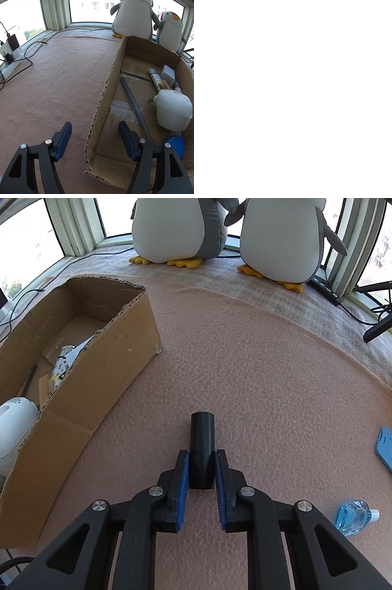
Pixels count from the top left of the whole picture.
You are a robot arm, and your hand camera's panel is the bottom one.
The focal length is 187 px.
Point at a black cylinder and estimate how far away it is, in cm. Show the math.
Pixel: (202, 448)
Edge pixels: (202, 411), (202, 489)
Span in the image = 489 − 411 = 78 px
Actual span ≈ 5.2 cm
Depth = focal length × actual span / span in the image = 187 × 5.2 / 78 = 12.5 cm
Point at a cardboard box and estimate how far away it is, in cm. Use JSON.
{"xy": [86, 390], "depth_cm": 10.3}
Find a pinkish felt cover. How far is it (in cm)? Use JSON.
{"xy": [276, 378], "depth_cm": 15.2}
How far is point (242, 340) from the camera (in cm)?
17.0
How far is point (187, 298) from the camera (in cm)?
19.9
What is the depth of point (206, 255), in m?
0.225
